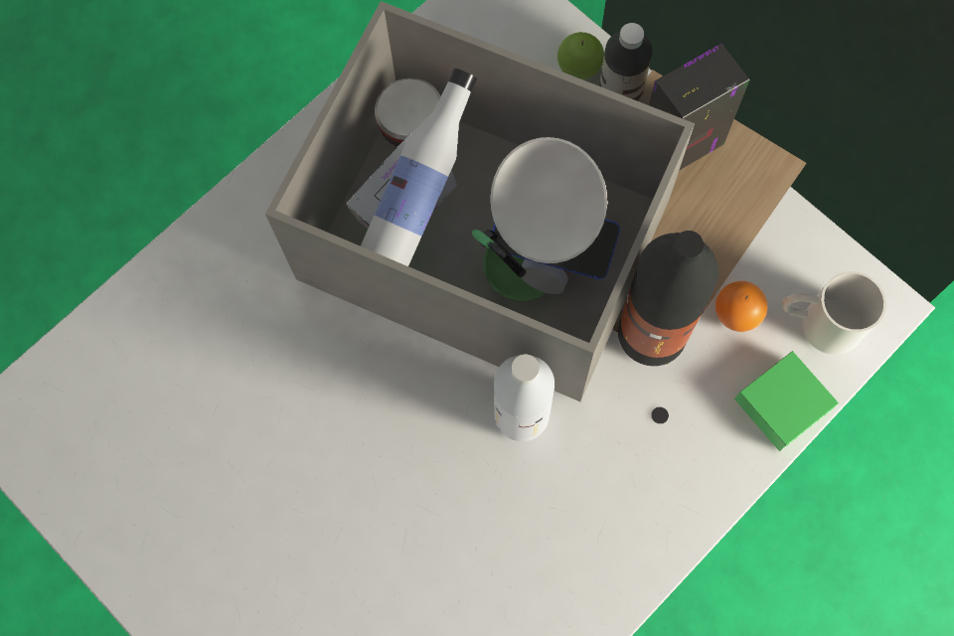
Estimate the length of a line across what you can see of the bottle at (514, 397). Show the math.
Actual span ≈ 6.5 cm
Edge pixels: (494, 397), (552, 397)
Span in the image = 552 - 494 = 58 px
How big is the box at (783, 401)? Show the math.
Actual span ≈ 9.2 cm
Edge pixels: (756, 423), (815, 377)
Span in the image = sqrt((815 - 756)^2 + (423 - 377)^2) = 75 px
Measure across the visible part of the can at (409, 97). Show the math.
Actual span ≈ 8.4 cm
Edge pixels: (380, 129), (426, 81)
Span in the image = sqrt((426 - 380)^2 + (129 - 81)^2) = 66 px
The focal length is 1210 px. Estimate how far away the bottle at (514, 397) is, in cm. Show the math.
Depth = focal length * actual span / span in the image = 1210 * 6.5 / 58 = 135.6 cm
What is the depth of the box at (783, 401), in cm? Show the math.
Depth = focal length * actual span / span in the image = 1210 * 9.2 / 75 = 148.4 cm
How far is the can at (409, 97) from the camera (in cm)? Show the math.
Depth = focal length * actual span / span in the image = 1210 * 8.4 / 66 = 154.0 cm
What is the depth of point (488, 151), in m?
1.621
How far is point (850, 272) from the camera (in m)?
1.460
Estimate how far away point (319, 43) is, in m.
2.511
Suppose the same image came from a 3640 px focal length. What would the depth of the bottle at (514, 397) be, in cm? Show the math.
Depth = focal length * actual span / span in the image = 3640 * 6.5 / 58 = 407.9 cm
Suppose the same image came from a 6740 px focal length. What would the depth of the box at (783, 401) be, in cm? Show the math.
Depth = focal length * actual span / span in the image = 6740 * 9.2 / 75 = 826.8 cm
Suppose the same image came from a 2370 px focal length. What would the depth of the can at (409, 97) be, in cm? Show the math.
Depth = focal length * actual span / span in the image = 2370 * 8.4 / 66 = 301.6 cm
